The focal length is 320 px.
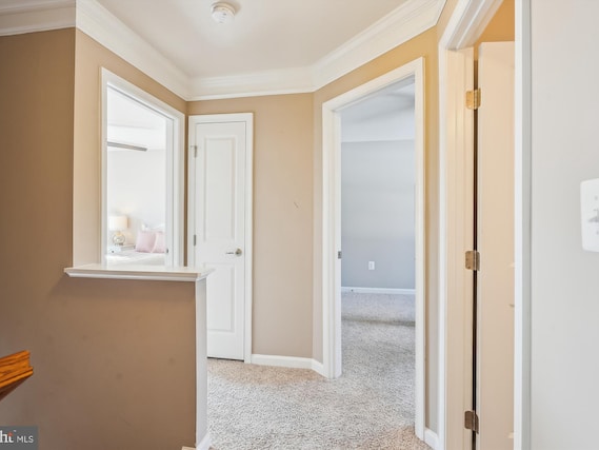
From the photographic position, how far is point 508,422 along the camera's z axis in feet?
4.73

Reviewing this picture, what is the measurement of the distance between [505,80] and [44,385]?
2796 millimetres

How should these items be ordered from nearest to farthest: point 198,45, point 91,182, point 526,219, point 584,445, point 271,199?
point 584,445 → point 526,219 → point 91,182 → point 198,45 → point 271,199

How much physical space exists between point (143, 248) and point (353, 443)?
4989 millimetres

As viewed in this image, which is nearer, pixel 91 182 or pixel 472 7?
pixel 472 7

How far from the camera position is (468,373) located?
154 cm

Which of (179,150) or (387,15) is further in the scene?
(179,150)

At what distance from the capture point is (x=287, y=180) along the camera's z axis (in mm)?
2743

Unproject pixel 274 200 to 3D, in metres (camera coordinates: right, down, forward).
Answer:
(-0.22, -0.21, 2.77)

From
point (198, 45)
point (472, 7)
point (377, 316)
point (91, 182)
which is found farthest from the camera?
point (377, 316)

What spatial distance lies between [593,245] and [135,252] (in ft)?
20.1

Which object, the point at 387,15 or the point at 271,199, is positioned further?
the point at 271,199

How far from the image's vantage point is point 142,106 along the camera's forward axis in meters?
2.42

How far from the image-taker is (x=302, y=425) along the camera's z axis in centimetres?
195

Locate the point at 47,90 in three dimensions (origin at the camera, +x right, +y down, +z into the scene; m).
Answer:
(-1.42, -0.76, 1.82)

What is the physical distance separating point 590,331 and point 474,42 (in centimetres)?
143

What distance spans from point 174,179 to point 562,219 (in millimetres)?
2717

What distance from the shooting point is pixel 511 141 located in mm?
1434

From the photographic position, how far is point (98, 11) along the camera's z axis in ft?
6.16

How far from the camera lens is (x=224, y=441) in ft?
5.97

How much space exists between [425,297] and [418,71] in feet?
4.23

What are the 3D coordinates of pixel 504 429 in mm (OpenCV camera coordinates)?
(929, 924, 1447)

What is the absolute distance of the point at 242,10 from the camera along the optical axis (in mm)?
1891
